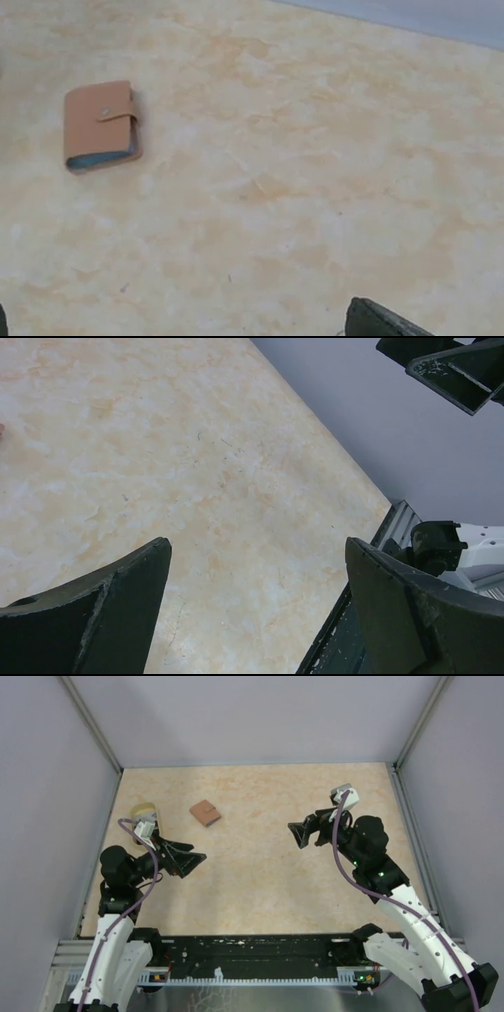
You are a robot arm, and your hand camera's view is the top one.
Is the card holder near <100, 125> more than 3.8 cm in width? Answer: Yes.
